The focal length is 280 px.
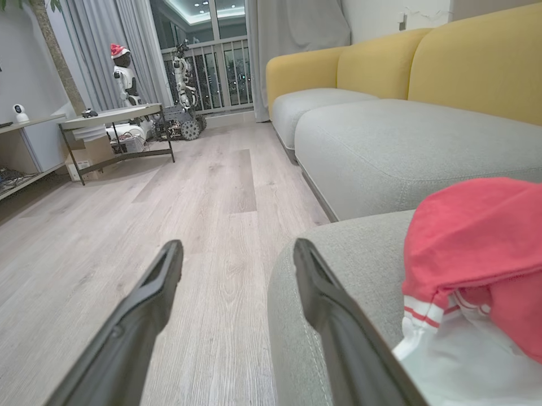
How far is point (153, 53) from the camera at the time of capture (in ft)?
10.086

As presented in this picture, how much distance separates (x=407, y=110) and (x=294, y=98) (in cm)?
111.7

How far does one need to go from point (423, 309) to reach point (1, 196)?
204.1cm

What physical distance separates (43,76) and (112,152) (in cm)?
96.8

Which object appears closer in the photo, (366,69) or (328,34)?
(366,69)

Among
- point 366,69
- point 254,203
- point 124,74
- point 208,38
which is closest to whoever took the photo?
point 254,203

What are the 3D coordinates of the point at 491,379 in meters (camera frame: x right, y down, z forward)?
(0.151, 0.121, 0.207)

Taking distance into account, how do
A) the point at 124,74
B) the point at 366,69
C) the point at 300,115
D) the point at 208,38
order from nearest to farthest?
the point at 300,115 → the point at 366,69 → the point at 124,74 → the point at 208,38

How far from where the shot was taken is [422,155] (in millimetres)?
689

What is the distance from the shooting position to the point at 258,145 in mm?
2353

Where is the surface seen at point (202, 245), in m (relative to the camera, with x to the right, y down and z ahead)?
(-0.266, 0.169, 1.082)

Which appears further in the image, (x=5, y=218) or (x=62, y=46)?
(x=62, y=46)

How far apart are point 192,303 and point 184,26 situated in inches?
139.75

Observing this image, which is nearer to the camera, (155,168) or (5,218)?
(5,218)

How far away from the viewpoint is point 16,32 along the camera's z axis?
6.455ft

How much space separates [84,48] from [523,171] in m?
3.561

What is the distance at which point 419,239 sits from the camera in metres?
0.247

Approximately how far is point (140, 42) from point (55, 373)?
3.388 meters

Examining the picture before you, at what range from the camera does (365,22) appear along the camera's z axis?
101.01 inches

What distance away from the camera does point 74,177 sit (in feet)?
6.564

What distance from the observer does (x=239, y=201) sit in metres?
1.417

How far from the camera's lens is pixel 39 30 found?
7.271 feet

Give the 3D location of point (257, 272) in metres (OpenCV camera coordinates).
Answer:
(-0.045, 0.226, 0.908)
